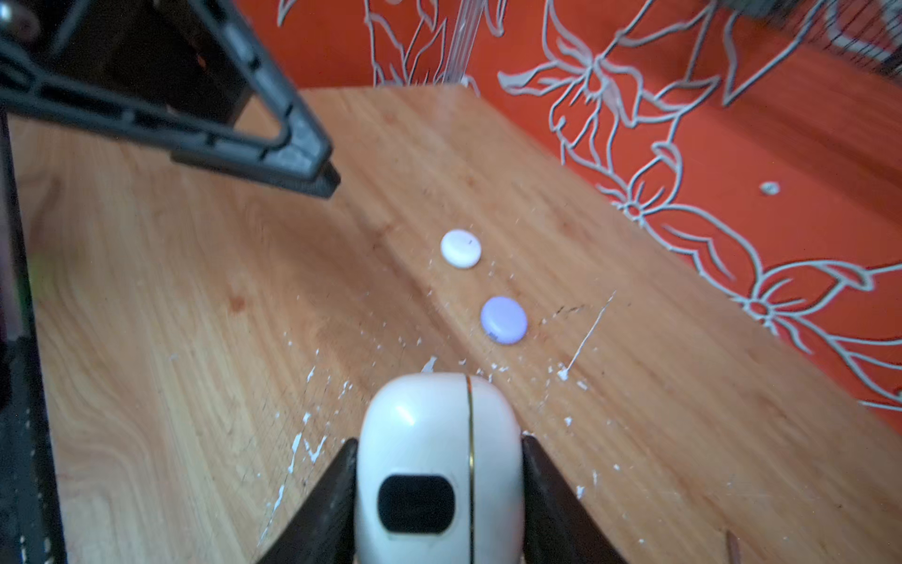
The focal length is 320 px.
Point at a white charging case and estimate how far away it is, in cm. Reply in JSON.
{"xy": [439, 455], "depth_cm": 7.7}
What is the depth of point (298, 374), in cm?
25.3
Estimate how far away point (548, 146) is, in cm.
67.3
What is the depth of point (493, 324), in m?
0.316
